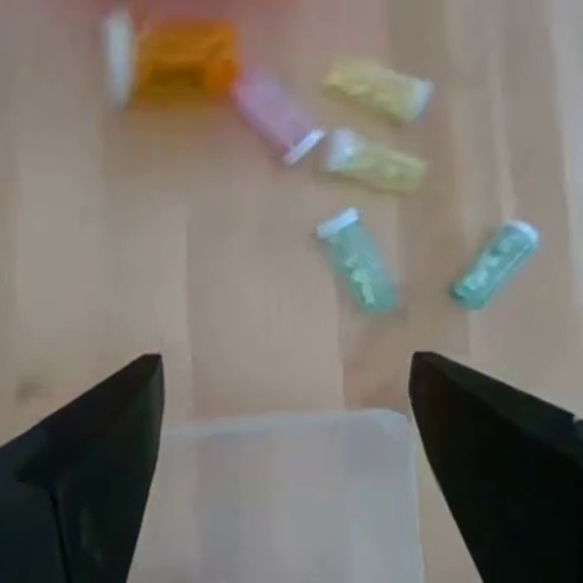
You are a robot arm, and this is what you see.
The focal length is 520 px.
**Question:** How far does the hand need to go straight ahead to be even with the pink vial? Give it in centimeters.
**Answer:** 23.4 centimetres

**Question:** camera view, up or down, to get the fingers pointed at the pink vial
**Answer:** Up

